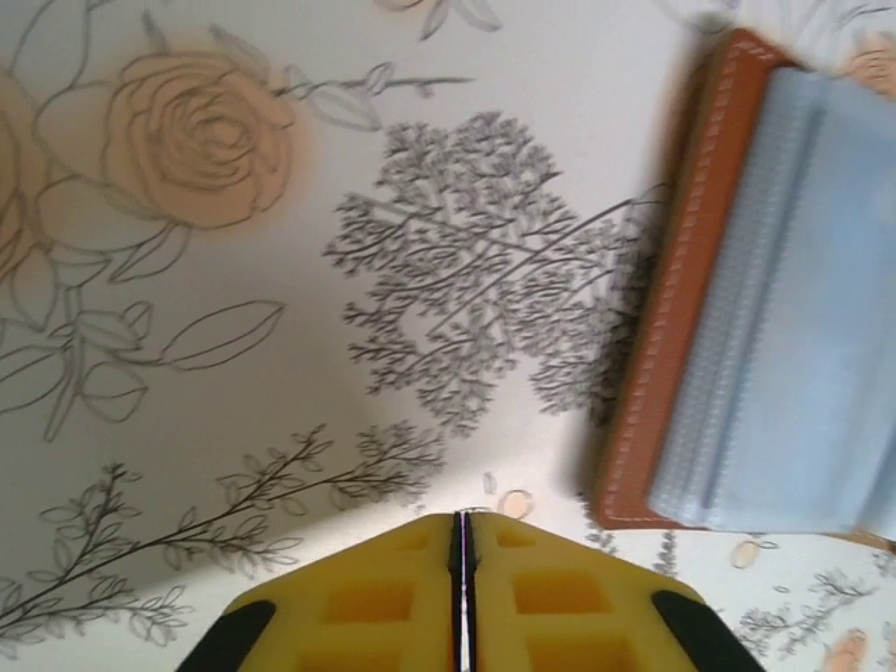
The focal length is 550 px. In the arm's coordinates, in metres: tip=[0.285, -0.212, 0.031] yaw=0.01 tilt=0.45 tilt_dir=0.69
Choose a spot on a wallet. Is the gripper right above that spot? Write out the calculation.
Wallet: pixel (753, 423)
Going straight down, the gripper lands at: (433, 495)
Error right in the picture ≈ 0.066 m
Error up in the picture ≈ 0.011 m
Picture right, in the arm's axes = (cos(yaw), sin(yaw)) = (cos(0.01), sin(0.01)) = (1.000, 0.010)
Picture up, in the arm's axes = (-sin(yaw), cos(yaw)) = (-0.010, 1.000)
Move = error right × picture right + error up × picture up = 0.066 × (1.000, 0.010) + 0.011 × (-0.010, 1.000) = (0.066, 0.012) m
Goal = tip + move = (0.285, -0.212) + (0.066, 0.012) = (0.351, -0.200) m
Length of the move = √(0.066² + 0.012²) = 0.067 m
Lined up (within 0.02 m)? 0.067 ≥ 0.02, so no
